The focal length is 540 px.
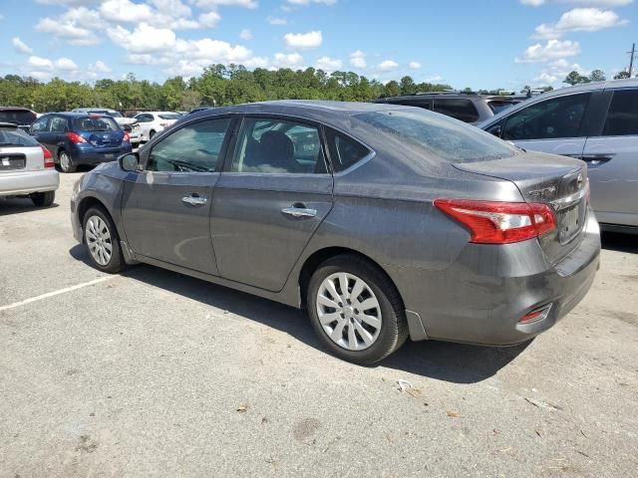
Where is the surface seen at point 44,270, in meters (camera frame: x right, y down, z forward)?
(-2.87, 0.33, 5.61)

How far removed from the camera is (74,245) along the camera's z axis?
21.7 feet

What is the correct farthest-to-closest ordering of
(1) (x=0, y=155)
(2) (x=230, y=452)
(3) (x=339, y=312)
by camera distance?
(1) (x=0, y=155) > (3) (x=339, y=312) > (2) (x=230, y=452)

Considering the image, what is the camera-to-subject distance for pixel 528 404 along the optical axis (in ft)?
9.82

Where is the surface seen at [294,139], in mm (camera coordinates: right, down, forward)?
(-169, -687, 3719)

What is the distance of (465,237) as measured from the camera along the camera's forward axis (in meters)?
2.84

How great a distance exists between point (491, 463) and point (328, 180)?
72.0 inches

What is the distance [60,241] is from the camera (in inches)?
269

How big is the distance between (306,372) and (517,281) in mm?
1407

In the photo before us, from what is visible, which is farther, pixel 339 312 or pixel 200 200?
pixel 200 200

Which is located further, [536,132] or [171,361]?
[536,132]

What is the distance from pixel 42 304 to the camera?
4.62 meters

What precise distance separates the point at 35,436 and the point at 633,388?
3.33 metres

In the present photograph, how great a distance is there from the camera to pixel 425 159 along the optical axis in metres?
3.14

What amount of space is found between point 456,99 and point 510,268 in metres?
6.84

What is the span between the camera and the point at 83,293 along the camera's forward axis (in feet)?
16.0

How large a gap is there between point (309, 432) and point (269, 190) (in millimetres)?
1634

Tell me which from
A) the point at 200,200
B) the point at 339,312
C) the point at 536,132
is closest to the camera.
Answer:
the point at 339,312

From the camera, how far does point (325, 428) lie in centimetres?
281

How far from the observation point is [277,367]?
3.46 metres

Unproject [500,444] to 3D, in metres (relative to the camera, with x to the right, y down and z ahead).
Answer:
(0.90, 1.02, 2.65)

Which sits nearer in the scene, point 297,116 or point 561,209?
point 561,209

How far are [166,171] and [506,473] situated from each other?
3.38 m
